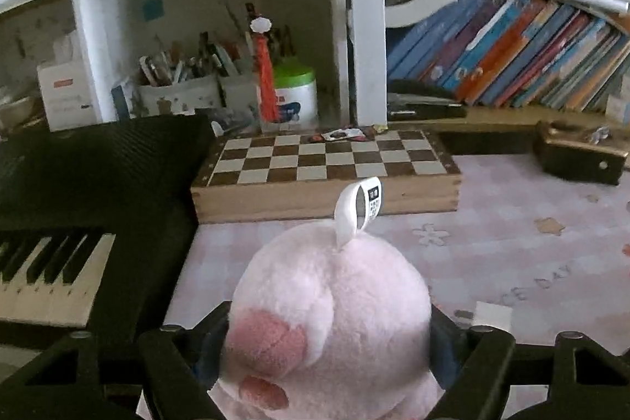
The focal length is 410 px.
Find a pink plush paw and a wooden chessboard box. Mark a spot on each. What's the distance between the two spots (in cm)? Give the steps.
Pink plush paw: pixel (262, 341), depth: about 10.1 cm
Wooden chessboard box: pixel (283, 175), depth: about 42.8 cm
Difference across the image: about 7.6 cm
Depth difference = 42.8 - 10.1 = 32.7 cm
Straight-line distance = sqrt(difference across the image^2 + depth difference^2) = sqrt(7.6^2 + 32.7^2) = 33.6 cm
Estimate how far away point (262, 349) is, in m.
0.101
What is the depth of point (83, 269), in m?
0.354
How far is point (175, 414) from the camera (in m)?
0.063
